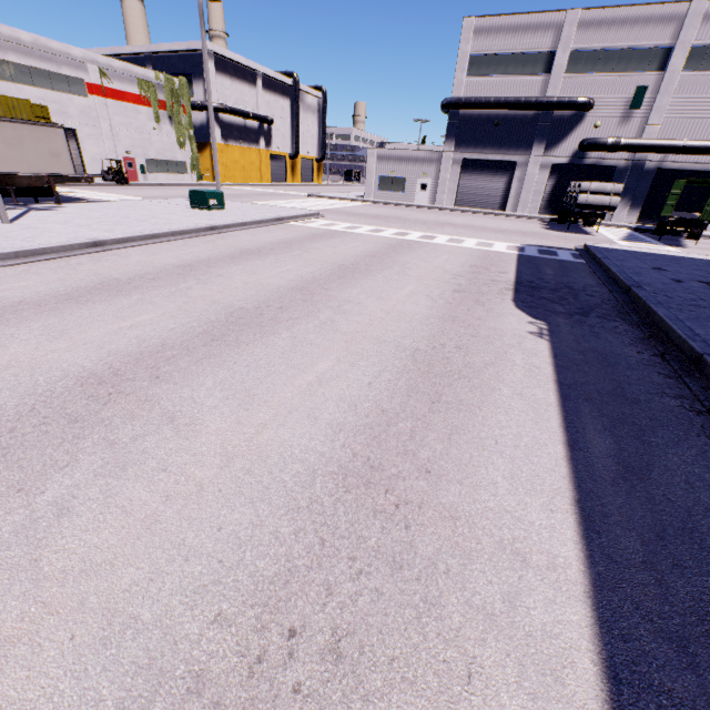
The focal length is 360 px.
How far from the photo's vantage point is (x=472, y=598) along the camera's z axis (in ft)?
8.34

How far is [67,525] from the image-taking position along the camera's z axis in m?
2.84

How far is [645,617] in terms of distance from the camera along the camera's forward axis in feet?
8.21

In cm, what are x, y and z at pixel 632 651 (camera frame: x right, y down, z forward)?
(181, 193, 231)

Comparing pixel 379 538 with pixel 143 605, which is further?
pixel 379 538

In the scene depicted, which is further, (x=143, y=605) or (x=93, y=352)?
(x=93, y=352)

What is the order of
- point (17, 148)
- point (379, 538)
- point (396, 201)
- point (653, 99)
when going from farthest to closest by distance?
point (396, 201), point (653, 99), point (17, 148), point (379, 538)

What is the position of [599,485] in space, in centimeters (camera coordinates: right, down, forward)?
(248, 132, 360)

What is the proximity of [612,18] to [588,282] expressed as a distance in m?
30.8

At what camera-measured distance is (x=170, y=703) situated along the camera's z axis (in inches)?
76.6

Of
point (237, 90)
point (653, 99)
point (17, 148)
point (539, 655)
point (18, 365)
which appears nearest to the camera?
point (539, 655)

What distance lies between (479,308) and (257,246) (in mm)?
8645

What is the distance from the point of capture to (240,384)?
483 centimetres

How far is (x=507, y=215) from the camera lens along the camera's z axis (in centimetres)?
3300

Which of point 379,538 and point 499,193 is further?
point 499,193

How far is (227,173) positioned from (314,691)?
200 feet

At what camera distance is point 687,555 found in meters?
2.96

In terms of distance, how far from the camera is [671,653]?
7.59 ft

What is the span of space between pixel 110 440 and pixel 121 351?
2227mm

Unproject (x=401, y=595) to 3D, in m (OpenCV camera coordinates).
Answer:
(0.33, 1.71, 2.53)

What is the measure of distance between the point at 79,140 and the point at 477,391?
150 feet

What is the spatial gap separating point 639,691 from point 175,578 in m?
3.04

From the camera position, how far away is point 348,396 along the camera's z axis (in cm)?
474
